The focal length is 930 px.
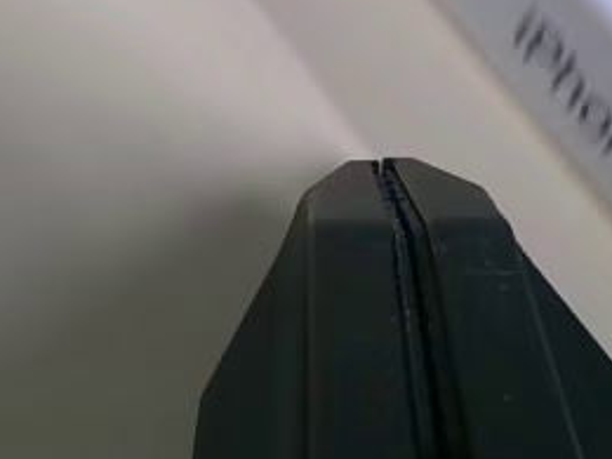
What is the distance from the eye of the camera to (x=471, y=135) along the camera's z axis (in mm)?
123

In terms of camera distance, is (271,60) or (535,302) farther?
(271,60)

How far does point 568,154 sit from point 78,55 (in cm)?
6.4

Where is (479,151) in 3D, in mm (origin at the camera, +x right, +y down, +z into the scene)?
(23, -10, 122)

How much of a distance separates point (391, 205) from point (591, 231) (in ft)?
0.161

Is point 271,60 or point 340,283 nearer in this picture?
point 340,283

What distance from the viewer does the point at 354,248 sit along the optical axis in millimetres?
73

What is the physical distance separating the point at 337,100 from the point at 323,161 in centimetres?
1.0

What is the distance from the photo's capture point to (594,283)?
0.116 metres

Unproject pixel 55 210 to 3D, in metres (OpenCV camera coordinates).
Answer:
(-0.028, -0.002, 0.103)

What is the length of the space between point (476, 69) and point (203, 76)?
38mm

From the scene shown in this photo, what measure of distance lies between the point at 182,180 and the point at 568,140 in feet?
0.162

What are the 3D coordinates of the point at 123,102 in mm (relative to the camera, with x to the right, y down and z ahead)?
(-22, -16, 113)

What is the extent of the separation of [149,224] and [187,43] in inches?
1.09

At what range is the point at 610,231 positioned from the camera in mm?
119

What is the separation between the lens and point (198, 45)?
0.121m

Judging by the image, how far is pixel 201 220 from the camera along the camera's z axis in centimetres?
10.9

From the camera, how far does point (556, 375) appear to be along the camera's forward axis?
6.5 centimetres

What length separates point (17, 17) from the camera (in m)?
0.114

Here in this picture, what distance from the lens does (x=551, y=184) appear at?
12.0cm
